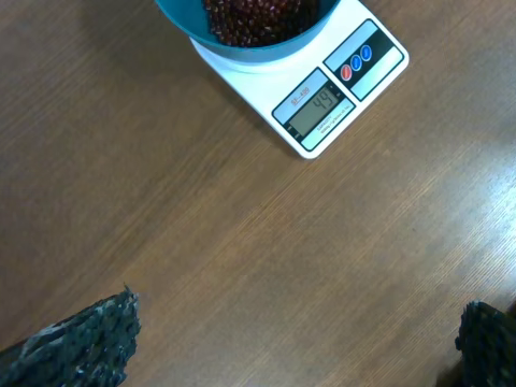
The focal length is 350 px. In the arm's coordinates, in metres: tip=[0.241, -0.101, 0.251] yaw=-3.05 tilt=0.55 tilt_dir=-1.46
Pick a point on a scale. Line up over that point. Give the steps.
Scale: at (331, 90)
Where the gripper would land: (306, 252)
Gap right in the picture ≈ 0.024 m
Gap up in the picture ≈ 0.161 m
Picture right, in the arm's axes = (cos(yaw), sin(yaw)) = (cos(-3.05), sin(-3.05)) = (-0.996, -0.091)
Picture up, in the arm's axes = (-sin(yaw), cos(yaw)) = (0.091, -0.996)
Move = gap right × picture right + gap up × picture up = 0.024 × (-0.996, -0.091) + 0.161 × (0.091, -0.996) = (-0.009, -0.163) m
New position = tip + move = (0.241, -0.101) + (-0.009, -0.163) = (0.232, -0.264) m
Distance to move = √((-0.009)² + (-0.163)²) = 0.163 m
Lined up already (within 0.02 m)? 0.163 ≥ 0.02, so no
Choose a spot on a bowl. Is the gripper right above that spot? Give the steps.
Bowl: at (245, 27)
Where the gripper would land: (306, 252)
Gap right in the picture ≈ -0.058 m
Gap up in the picture ≈ 0.211 m
Picture right, in the arm's axes = (cos(yaw), sin(yaw)) = (cos(-3.05), sin(-3.05)) = (-0.996, -0.091)
Picture up, in the arm's axes = (-sin(yaw), cos(yaw)) = (0.091, -0.996)
Move = gap right × picture right + gap up × picture up = -0.058 × (-0.996, -0.091) + 0.211 × (0.091, -0.996) = (0.077, -0.205) m
New position = tip + move = (0.241, -0.101) + (0.077, -0.205) = (0.318, -0.306) m
Distance to move = √(0.077² + (-0.205)²) = 0.219 m
Lined up (within 0.02 m)? 0.219 ≥ 0.02, so no
